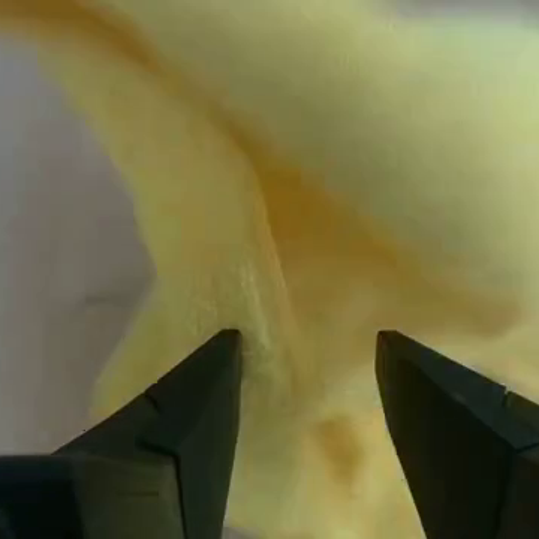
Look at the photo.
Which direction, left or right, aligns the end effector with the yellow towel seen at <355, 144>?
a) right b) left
a
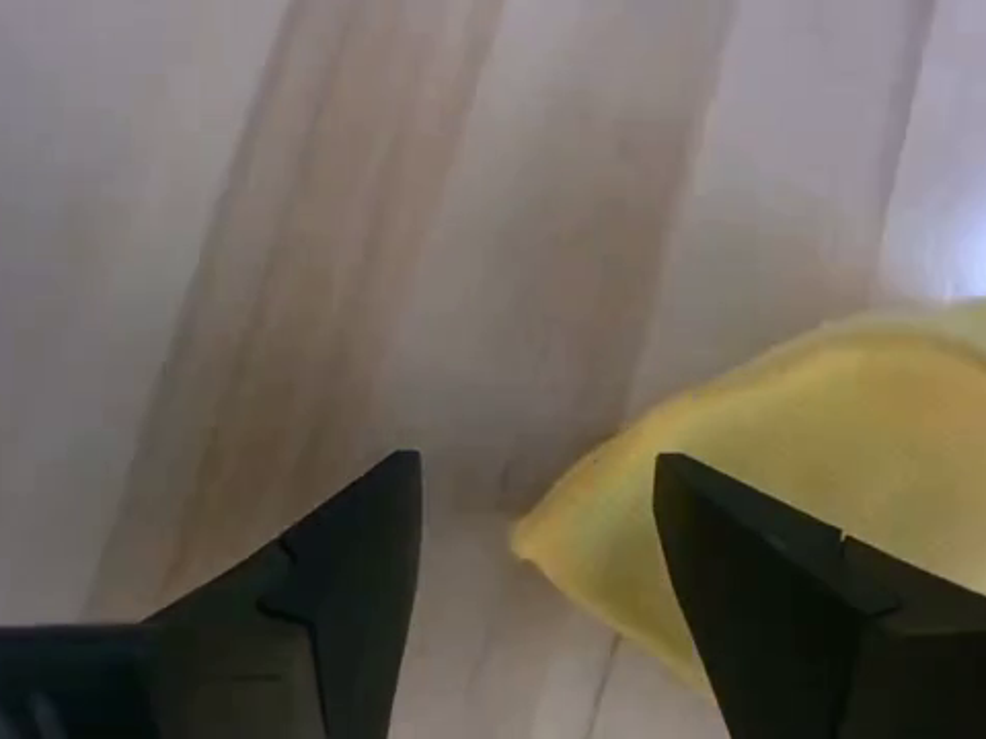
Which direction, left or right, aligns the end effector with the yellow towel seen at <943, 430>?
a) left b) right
b
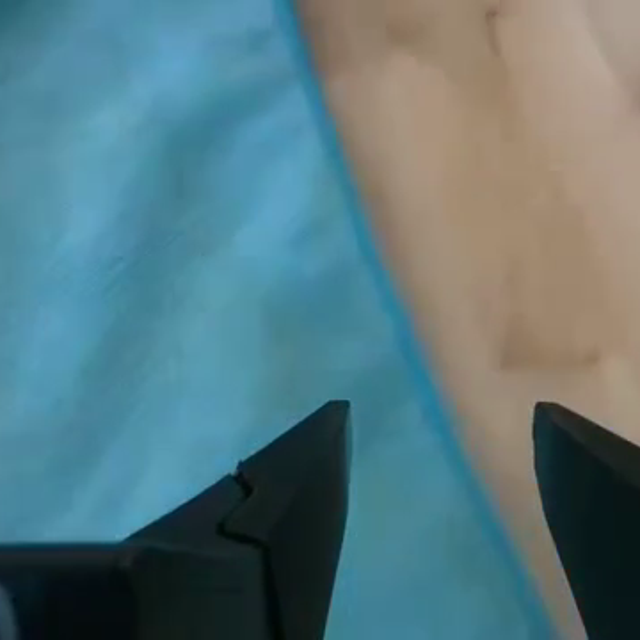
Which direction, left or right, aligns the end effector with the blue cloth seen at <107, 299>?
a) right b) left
b
